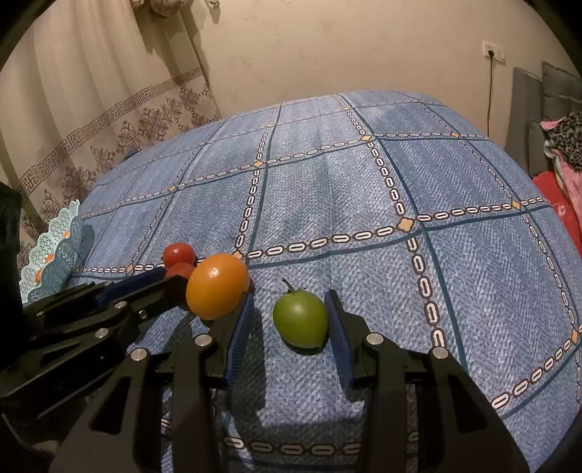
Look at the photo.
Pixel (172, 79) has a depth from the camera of 29 in.
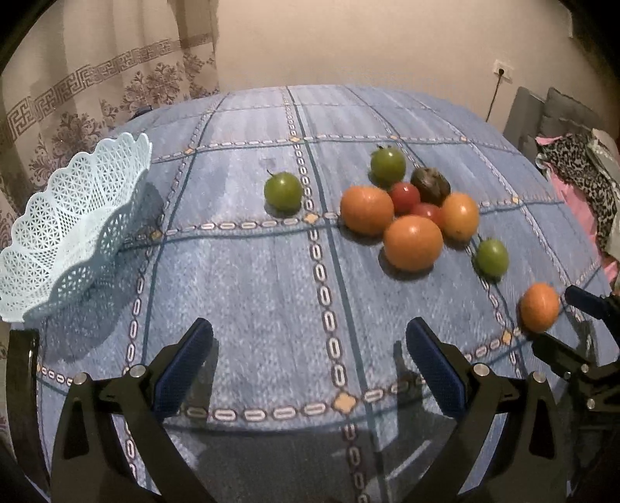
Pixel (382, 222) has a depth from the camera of 6 in.
